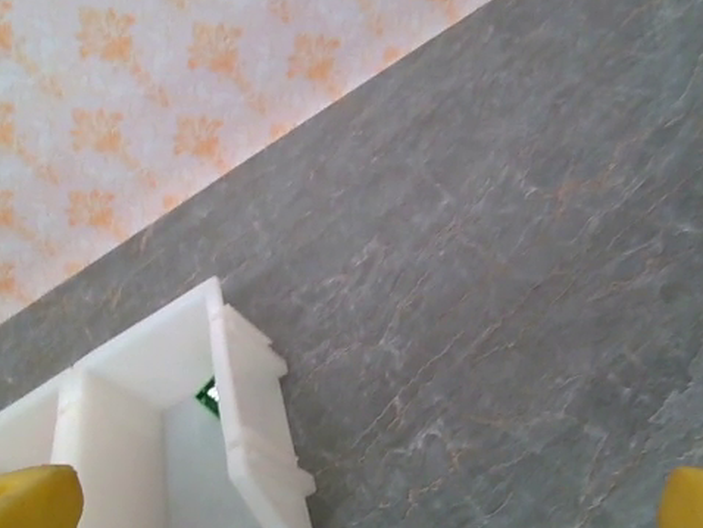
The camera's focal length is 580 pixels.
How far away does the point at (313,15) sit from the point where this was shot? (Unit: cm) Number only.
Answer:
55.2
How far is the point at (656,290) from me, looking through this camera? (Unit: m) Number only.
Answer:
0.305
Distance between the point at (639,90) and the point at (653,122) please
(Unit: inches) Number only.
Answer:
1.4
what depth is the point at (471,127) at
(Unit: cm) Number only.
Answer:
45.8
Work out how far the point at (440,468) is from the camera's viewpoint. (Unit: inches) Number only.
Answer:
12.1
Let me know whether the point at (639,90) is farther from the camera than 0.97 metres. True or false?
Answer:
false
